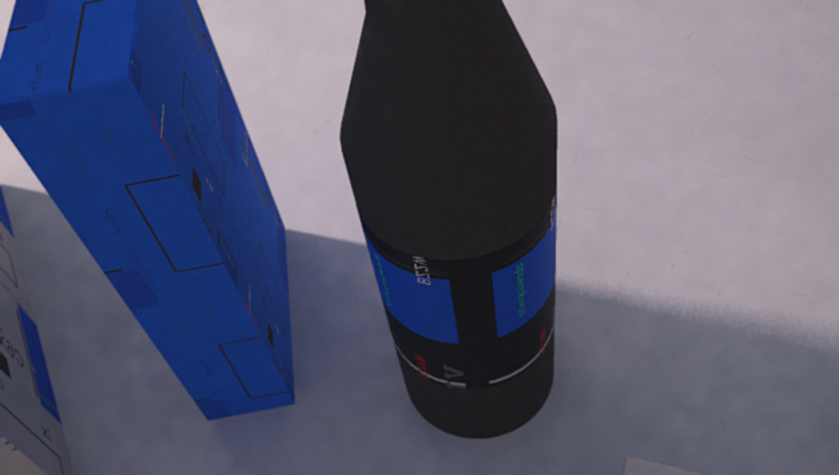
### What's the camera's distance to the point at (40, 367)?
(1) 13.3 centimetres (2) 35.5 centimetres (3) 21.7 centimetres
(2) 35.5 centimetres

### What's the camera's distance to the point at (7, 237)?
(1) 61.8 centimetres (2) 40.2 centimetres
(2) 40.2 centimetres

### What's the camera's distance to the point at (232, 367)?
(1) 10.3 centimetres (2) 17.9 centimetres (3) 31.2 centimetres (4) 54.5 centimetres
(3) 31.2 centimetres

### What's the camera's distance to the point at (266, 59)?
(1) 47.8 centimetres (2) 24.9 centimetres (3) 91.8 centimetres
(1) 47.8 centimetres

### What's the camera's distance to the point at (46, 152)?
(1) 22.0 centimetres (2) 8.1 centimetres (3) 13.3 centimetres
(1) 22.0 centimetres

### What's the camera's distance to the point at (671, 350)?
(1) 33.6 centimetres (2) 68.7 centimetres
(1) 33.6 centimetres

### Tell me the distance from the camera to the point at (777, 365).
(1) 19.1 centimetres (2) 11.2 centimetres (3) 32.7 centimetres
(3) 32.7 centimetres

